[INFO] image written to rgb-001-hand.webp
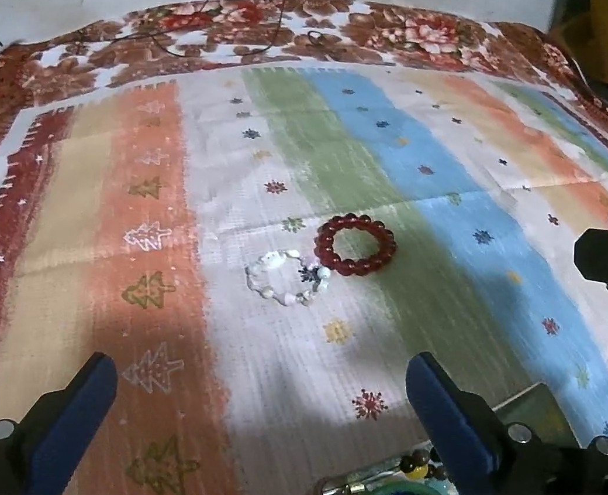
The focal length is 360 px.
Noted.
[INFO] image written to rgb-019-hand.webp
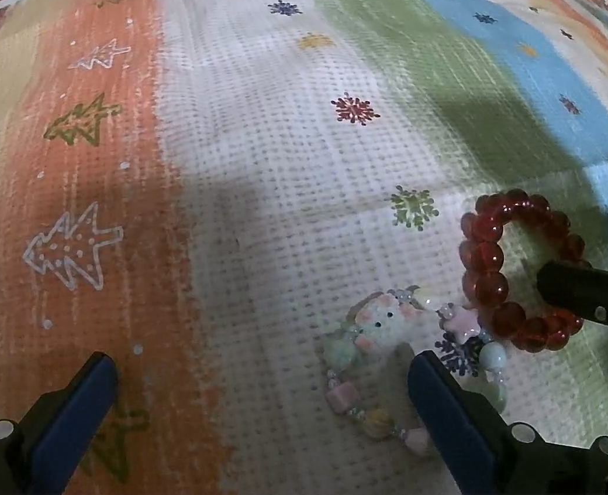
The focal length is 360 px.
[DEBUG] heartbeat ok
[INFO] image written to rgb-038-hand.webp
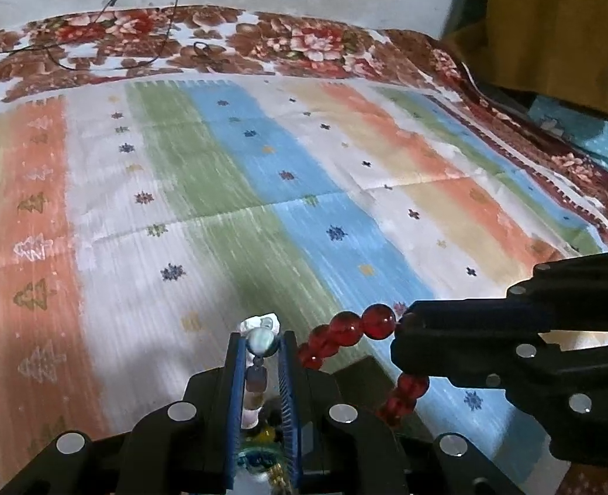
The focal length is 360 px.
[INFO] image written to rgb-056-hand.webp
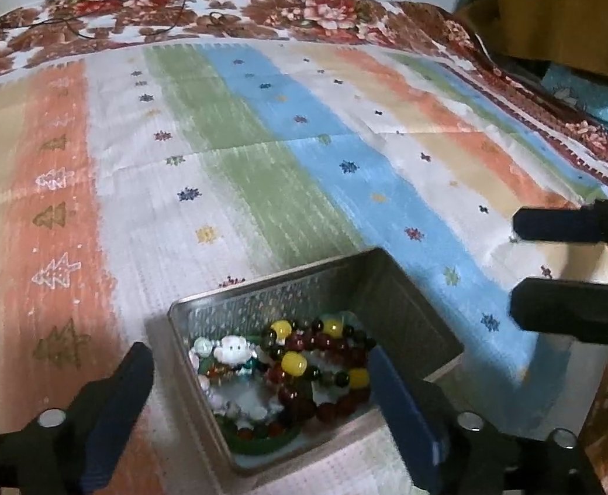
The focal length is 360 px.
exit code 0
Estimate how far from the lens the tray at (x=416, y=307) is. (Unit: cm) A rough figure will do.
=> 21 centimetres
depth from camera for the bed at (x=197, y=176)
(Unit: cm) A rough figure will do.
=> 35 centimetres
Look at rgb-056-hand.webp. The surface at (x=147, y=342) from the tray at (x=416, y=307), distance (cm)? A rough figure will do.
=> 17 centimetres
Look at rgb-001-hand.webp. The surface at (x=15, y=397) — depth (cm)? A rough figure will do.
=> 18 centimetres
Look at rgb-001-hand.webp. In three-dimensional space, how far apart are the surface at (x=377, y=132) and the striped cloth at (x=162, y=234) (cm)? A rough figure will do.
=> 32 centimetres
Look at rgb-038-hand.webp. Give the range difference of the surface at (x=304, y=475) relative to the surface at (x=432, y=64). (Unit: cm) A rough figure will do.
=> -108 centimetres
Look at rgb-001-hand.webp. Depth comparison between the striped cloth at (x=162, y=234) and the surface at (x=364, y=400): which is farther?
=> The striped cloth at (x=162, y=234)
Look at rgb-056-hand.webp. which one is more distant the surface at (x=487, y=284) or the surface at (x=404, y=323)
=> The surface at (x=487, y=284)
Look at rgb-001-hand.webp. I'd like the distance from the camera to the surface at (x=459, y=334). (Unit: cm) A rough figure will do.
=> 26 centimetres
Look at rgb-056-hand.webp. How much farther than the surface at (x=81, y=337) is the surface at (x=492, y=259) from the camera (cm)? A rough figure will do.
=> 16 centimetres
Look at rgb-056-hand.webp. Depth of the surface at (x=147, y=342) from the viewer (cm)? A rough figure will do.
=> 21 centimetres
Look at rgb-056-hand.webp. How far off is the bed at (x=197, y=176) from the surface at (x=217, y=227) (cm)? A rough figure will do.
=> 8 centimetres
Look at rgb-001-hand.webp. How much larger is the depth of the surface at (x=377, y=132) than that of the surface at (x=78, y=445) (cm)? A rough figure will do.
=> 41 centimetres
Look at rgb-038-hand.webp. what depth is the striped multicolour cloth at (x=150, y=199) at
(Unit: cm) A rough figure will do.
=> 38 centimetres
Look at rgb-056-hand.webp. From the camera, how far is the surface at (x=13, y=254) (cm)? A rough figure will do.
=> 23 centimetres
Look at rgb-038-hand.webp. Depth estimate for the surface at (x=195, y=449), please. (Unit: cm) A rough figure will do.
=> 7 centimetres
